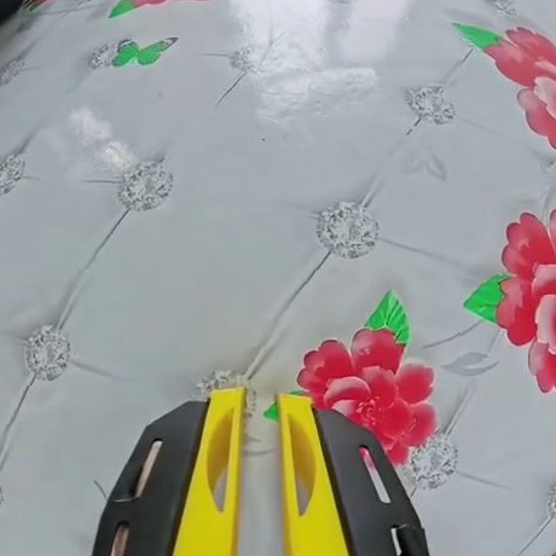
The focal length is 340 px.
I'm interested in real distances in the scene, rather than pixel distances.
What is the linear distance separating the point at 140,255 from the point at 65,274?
0.197 feet

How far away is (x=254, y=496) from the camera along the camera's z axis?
18.3cm

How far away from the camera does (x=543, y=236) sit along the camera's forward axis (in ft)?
0.762

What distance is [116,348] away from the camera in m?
0.210

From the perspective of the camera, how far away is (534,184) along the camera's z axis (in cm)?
24.4

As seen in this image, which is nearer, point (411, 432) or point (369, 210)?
point (411, 432)

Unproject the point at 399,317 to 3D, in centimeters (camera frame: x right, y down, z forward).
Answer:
(7.9, 2.2, 21.5)

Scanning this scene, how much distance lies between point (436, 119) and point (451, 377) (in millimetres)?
203

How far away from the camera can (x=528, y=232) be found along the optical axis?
0.232 meters

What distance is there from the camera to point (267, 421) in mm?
197

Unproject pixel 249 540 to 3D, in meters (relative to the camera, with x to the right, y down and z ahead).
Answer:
(-0.019, 0.166, 0.173)

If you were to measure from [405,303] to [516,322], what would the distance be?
0.298 ft

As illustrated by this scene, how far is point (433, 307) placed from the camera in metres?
0.216

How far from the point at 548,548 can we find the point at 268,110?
0.414 metres

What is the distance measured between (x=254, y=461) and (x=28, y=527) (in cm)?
20.0

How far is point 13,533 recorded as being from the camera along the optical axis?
0.553ft

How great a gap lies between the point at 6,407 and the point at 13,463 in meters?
0.044

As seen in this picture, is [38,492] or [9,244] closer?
[38,492]

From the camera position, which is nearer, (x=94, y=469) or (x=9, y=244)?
(x=94, y=469)

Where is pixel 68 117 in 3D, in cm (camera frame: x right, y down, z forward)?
(-17.4, -15.3, 25.9)

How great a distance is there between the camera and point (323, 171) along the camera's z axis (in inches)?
9.45
